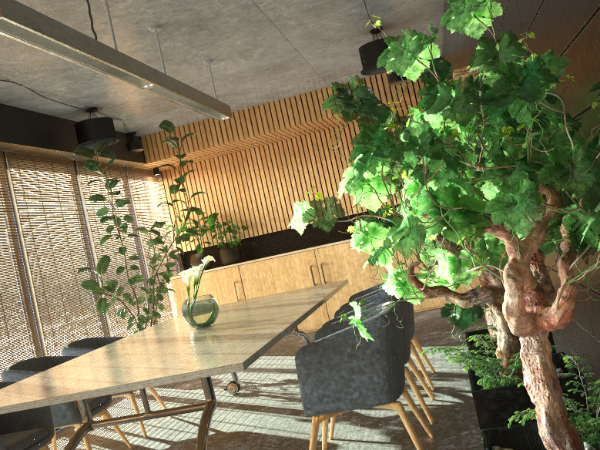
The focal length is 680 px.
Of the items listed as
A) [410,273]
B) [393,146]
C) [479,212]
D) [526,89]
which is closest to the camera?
[526,89]

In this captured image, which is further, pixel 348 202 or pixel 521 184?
pixel 348 202

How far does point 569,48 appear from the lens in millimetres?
2222

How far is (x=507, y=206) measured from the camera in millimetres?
1334

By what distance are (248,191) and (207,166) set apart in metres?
0.83

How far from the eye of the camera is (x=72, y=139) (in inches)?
331

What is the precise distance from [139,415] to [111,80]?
4.13 metres

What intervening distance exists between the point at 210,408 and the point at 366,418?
1657 mm

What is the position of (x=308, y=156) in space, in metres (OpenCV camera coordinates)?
(0.14, -1.11, 11.08)

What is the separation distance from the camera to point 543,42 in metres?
2.61

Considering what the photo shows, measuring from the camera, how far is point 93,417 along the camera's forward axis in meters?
5.71

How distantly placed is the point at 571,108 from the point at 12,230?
6305 millimetres

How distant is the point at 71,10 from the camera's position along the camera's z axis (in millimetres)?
5110

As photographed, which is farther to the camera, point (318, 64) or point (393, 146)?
point (318, 64)

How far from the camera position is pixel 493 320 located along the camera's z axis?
2.85 meters

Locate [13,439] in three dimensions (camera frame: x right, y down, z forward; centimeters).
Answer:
(-199, 149, 472)

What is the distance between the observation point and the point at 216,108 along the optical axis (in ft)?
22.6

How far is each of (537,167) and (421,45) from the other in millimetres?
356

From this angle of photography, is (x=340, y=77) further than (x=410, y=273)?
Yes

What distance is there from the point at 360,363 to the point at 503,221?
2.73m

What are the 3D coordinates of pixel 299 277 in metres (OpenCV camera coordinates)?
(-0.01, 0.80, 10.54)

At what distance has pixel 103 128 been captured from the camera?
313 inches

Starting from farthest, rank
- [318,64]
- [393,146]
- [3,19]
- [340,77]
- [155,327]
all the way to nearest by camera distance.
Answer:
[340,77], [318,64], [155,327], [3,19], [393,146]
